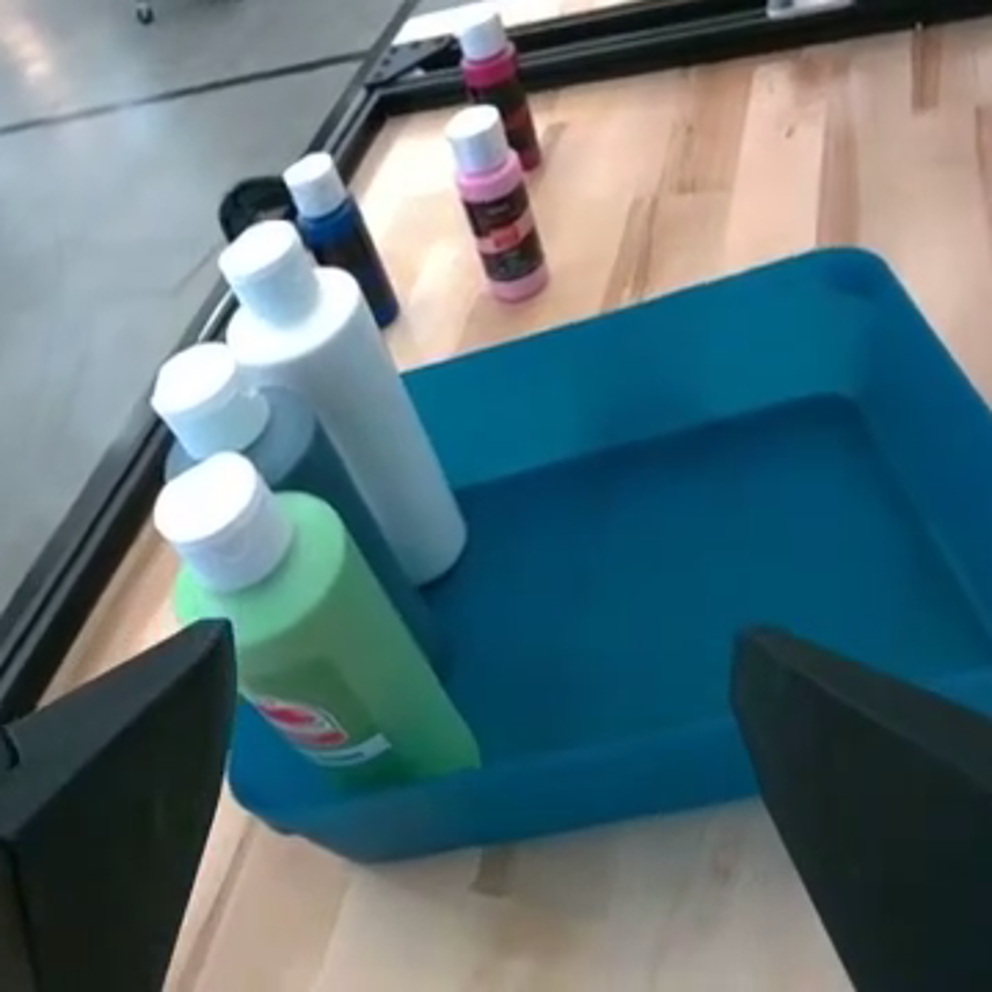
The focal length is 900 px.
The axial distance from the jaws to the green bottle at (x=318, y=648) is 10.5 centimetres.
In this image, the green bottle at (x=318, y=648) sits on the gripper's left.
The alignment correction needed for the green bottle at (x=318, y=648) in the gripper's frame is 3.2 centimetres to the left and 5.7 centimetres down.
